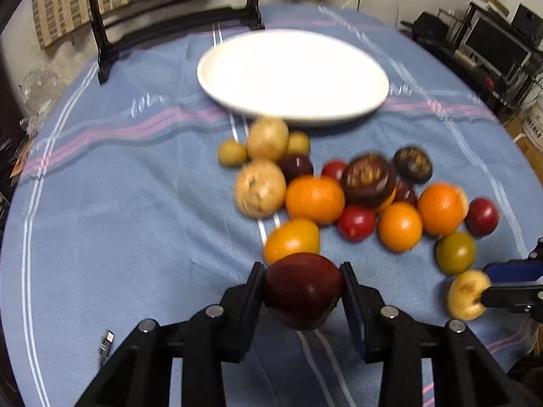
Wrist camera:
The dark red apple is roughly 36 mm across.
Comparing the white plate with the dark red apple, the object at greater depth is the white plate.
